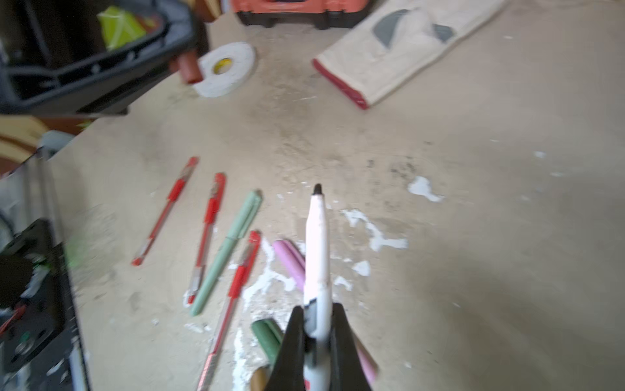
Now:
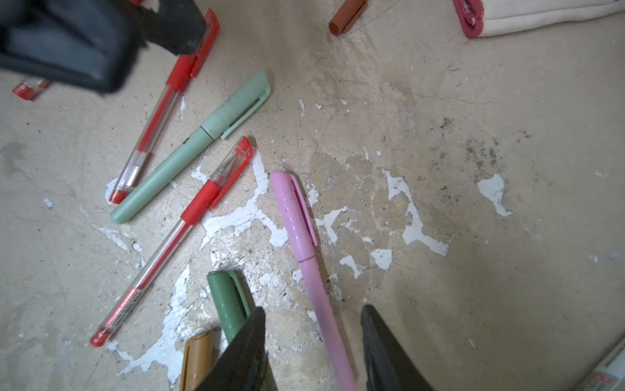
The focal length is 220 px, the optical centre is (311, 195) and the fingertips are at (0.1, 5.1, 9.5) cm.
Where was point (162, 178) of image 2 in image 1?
[212, 276]
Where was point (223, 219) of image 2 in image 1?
[253, 287]
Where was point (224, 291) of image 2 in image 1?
[263, 333]
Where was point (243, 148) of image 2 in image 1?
[253, 237]
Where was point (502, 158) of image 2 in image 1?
[418, 165]
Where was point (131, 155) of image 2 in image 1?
[193, 271]
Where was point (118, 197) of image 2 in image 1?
[190, 300]
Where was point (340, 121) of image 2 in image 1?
[305, 194]
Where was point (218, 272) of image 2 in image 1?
[256, 321]
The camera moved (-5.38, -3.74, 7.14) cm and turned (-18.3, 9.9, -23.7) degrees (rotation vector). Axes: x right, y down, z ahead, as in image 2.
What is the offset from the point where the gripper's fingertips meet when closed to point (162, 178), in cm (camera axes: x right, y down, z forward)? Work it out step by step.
Match in image 1: (212, 276)
Lens distortion: small, but non-square pixels can throw off triangulation
Depth by eye ≈ 14.7 cm
Right of the camera = (x - centre x) * depth / focal length = (162 - 311) * 14.7 / 220 = -10.0 cm
Down from the camera = (y - centre y) * depth / focal length = (178 - 195) * 14.7 / 220 = -1.1 cm
Offset = (right, down, depth) - fingertips = (-10.0, -1.1, 14.7) - (0.1, 5.1, 9.5) = (-10.1, -6.2, 5.2) cm
Would the fingertips close on that exact spot? no
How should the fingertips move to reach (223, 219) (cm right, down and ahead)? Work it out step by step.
Match in image 1: (253, 287)
Lens distortion: small, but non-square pixels can throw off triangulation
Depth by eye ≈ 15.2 cm
Right of the camera = (x - centre x) * depth / focal length = (223 - 311) * 15.2 / 220 = -6.1 cm
Down from the camera = (y - centre y) * depth / focal length = (219 - 195) * 15.2 / 220 = 1.7 cm
Offset = (right, down, depth) - fingertips = (-6.1, 1.7, 15.2) - (0.1, 5.1, 9.5) = (-6.2, -3.4, 5.7) cm
Would the fingertips close on that exact spot? no
